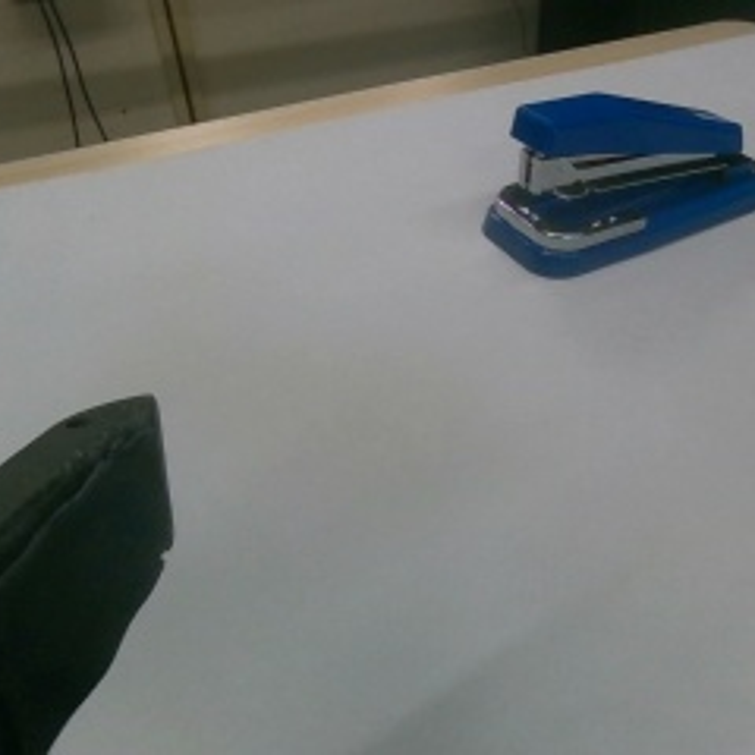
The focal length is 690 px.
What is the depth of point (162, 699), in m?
0.151
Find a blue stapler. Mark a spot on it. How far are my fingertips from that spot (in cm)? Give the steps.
Where the fingertips would meet: pixel (474, 423), depth ≈ 11.4 cm
Blue stapler: pixel (640, 171), depth ≈ 28.8 cm
Ahead = object depth - fingertip depth = 28.8 - 11.4 = 17.4 cm
Right of the fingertips ≈ 8.5 cm
Down from the fingertips ≈ -9.5 cm
Straight-line distance = √(ahead² + right² + down²) = √(17.4² + 8.5² + (-9.5)²) = 21.6 cm
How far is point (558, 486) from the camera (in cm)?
19.4
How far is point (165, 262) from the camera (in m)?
0.290
